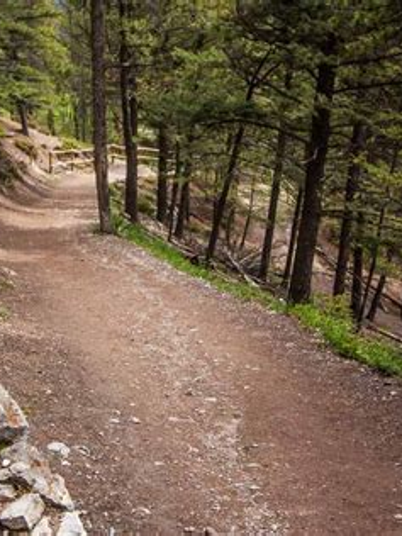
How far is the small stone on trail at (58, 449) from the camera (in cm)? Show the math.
Endpoints: (46, 444), (70, 453)
Physical span ≈ 25.6 cm
Apparent span = sqrt((70 - 46)^2 + (453 - 444)^2) = 26 px
Focal length ≈ 580 px
Depth = focal length * physical span / apparent span = 580 * 25.6 / 26 = 571.1 cm
